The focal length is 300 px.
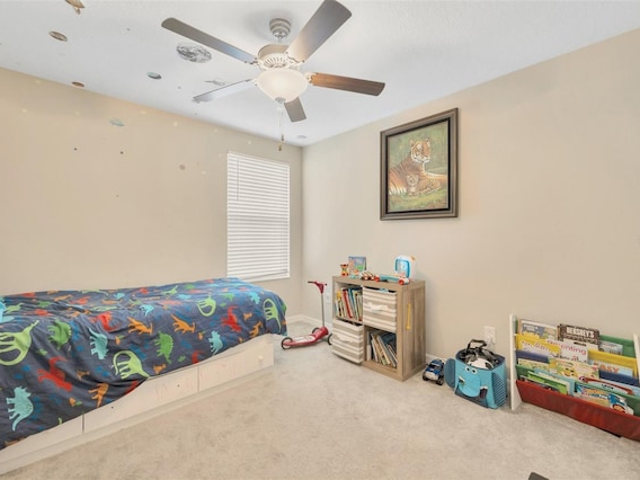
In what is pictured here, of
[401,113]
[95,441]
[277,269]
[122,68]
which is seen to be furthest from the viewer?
[277,269]

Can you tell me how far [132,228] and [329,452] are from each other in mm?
2522

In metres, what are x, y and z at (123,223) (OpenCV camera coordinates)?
(-1.84, -0.15, 2.74)

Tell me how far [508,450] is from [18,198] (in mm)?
3751

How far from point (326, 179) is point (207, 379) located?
258 centimetres

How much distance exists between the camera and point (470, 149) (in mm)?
2487

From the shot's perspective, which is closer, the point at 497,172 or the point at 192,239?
the point at 497,172

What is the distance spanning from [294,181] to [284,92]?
241cm

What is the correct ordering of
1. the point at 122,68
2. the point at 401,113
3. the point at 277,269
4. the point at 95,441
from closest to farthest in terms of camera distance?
1. the point at 95,441
2. the point at 122,68
3. the point at 401,113
4. the point at 277,269

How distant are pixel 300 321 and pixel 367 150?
2.41 m

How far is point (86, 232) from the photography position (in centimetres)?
255

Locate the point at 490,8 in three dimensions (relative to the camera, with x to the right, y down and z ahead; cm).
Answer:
(92, -125, 161)

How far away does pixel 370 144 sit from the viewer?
325 cm

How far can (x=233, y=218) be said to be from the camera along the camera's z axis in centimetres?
352

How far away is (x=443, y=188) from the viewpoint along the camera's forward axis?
8.63ft

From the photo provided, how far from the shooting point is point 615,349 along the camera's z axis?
6.02 feet

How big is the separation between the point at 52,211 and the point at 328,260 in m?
2.73

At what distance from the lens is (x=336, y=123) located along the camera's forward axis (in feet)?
10.7

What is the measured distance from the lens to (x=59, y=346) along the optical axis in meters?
1.63

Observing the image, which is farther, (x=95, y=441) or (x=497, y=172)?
(x=497, y=172)

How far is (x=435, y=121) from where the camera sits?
8.70ft

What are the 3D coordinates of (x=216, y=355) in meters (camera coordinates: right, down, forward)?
(-0.80, 0.89, 2.28)

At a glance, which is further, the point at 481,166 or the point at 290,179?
the point at 290,179
